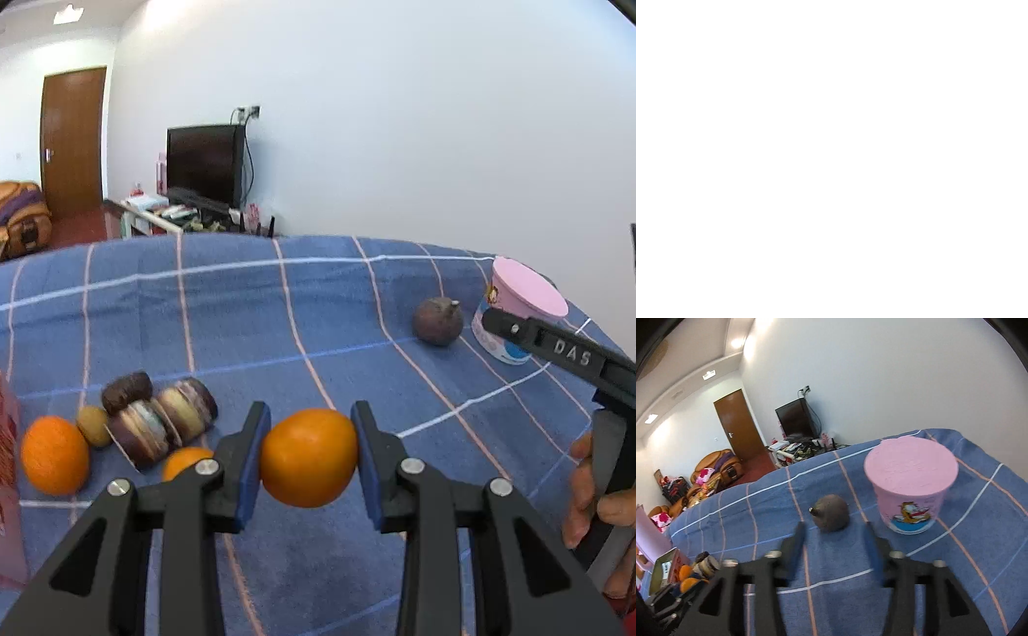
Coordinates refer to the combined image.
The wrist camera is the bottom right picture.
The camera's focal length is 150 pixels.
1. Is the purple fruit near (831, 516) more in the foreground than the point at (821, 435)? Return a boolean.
True
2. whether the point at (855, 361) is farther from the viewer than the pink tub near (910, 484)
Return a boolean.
True
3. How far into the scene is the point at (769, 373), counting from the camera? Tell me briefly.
161.8 cm, roughly.
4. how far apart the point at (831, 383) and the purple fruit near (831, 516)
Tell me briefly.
Around 123.2 cm, point to point.
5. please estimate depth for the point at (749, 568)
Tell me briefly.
I'd estimate 6.4 cm.
